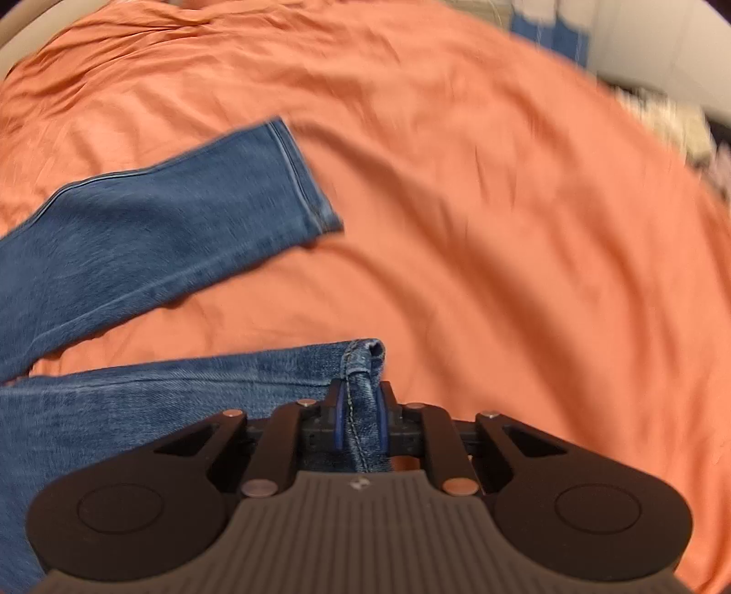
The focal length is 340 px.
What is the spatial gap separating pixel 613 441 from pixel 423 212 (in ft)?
0.54

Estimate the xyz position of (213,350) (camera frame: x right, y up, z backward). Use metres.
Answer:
(-0.084, -0.024, -0.178)

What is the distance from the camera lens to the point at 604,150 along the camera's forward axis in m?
0.24

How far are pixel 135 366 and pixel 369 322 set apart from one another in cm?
13.3

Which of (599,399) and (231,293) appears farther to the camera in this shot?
(231,293)

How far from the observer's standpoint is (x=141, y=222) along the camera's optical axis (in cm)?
23.3

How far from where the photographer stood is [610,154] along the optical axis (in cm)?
23.7

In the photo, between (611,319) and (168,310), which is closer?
(611,319)

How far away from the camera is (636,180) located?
0.23 meters

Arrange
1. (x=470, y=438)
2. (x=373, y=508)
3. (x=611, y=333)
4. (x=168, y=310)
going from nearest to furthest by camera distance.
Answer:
(x=373, y=508) < (x=470, y=438) < (x=611, y=333) < (x=168, y=310)

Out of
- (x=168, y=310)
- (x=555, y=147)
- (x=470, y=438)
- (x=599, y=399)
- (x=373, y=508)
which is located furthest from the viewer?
(x=555, y=147)

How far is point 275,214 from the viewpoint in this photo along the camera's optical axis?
228 millimetres

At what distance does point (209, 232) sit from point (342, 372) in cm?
15.8

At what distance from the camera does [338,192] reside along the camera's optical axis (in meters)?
0.23

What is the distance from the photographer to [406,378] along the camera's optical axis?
16.3 cm

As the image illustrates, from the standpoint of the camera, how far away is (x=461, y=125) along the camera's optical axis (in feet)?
0.87

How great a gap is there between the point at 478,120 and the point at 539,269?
7.35 inches

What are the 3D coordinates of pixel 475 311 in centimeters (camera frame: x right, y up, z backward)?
(5.8, -0.2, -17.1)

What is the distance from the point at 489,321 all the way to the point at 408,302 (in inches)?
1.75

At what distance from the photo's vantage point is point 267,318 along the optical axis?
191 mm

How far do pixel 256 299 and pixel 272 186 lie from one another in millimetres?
98

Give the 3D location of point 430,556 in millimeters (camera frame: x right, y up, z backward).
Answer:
(10, -37, -40)

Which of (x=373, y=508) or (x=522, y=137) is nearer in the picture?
(x=373, y=508)
